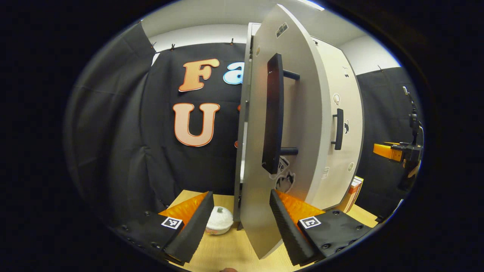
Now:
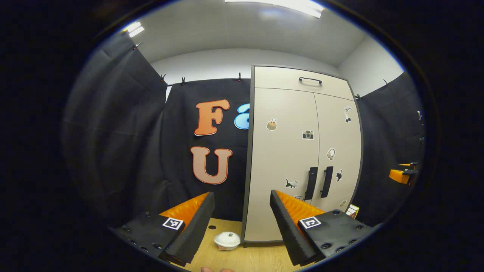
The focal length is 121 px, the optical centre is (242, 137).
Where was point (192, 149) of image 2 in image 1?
[174, 106]
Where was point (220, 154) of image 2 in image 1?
[206, 109]
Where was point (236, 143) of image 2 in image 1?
[224, 98]
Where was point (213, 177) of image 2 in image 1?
[196, 137]
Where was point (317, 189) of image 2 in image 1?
[327, 142]
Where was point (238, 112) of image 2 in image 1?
[228, 69]
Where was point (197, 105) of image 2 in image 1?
[184, 65]
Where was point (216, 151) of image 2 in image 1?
[201, 106]
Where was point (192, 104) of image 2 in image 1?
[179, 65]
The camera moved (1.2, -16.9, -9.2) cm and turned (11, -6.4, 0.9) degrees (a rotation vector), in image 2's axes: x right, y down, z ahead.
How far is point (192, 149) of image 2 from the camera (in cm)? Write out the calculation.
Match in image 1: (174, 106)
Lens distortion: too large to triangulate
Depth by eye: about 85.1 cm
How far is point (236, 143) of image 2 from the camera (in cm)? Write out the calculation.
Match in image 1: (224, 98)
Lens distortion: too large to triangulate
Depth by eye: about 84.0 cm
